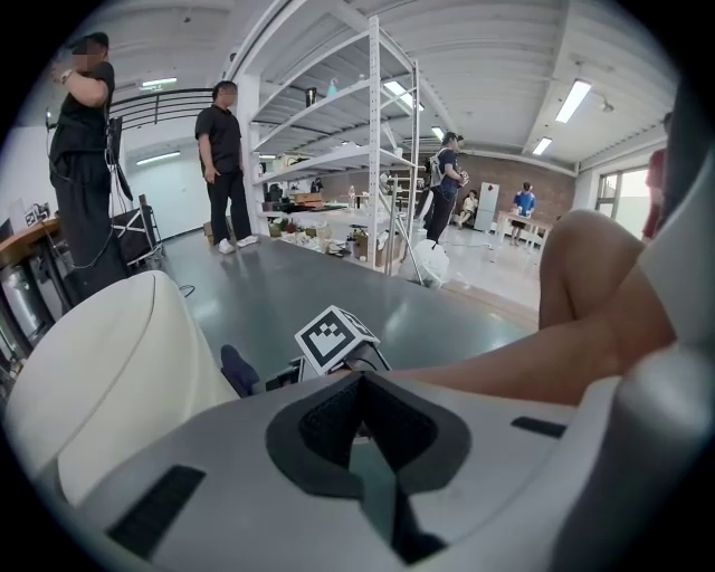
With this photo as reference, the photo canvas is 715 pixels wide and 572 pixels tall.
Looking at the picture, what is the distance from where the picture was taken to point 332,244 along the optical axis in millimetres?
1729

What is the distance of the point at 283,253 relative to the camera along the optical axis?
1401mm

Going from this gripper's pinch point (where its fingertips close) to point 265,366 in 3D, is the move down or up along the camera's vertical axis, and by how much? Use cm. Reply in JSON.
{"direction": "down", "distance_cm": 20.3}

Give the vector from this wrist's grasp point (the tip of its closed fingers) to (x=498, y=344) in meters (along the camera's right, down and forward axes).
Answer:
(0.525, 0.165, 0.409)

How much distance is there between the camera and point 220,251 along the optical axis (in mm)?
1563

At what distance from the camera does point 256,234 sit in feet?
7.101

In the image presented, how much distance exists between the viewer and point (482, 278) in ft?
6.132

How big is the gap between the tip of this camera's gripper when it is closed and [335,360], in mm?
79

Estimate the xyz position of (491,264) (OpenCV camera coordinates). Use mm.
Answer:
(2088, -374, 2270)

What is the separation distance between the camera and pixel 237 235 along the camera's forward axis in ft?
5.297

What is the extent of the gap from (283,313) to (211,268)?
1077mm

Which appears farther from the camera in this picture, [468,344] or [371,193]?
[371,193]

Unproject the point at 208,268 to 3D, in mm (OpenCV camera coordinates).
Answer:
(-1324, -167, 1185)

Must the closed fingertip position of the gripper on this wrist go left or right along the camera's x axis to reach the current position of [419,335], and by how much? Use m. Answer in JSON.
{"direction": "right", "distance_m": 0.214}

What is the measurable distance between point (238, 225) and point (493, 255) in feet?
12.394

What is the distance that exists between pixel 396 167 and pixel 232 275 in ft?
5.103

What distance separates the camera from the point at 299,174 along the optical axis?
1.559 metres

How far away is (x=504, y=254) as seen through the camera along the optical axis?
2745 mm

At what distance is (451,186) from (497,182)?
170.45 inches

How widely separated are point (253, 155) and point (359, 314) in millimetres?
2441

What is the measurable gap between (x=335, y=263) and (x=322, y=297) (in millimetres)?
425

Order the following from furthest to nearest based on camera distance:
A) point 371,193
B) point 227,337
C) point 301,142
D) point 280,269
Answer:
point 301,142 → point 280,269 → point 371,193 → point 227,337

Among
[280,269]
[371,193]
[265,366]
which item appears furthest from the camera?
[280,269]

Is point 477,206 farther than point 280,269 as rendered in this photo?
Yes

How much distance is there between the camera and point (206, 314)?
2.235ft

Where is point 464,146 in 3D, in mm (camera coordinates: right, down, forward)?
(3326, -4482, 3902)

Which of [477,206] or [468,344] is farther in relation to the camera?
[477,206]
